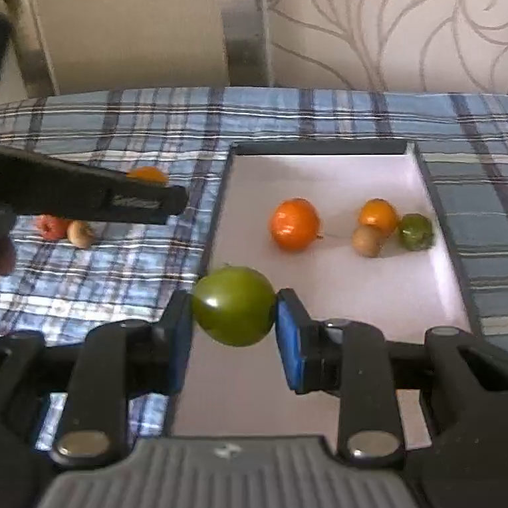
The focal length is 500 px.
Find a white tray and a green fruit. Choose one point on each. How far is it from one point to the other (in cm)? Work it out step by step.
White tray: pixel (235, 392), depth ≈ 28.1 cm
Green fruit: pixel (231, 299), depth ≈ 13.3 cm
Offset in the image plane ≈ 9.6 cm
Depth offset = 28.1 − 13.3 = 14.8 cm
Total distance = √(offset in the image plane² + depth offset²) = √(9.6² + 14.8²) = 17.6 cm
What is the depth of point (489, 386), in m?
0.071
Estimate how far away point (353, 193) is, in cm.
43.3
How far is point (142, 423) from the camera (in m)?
0.268
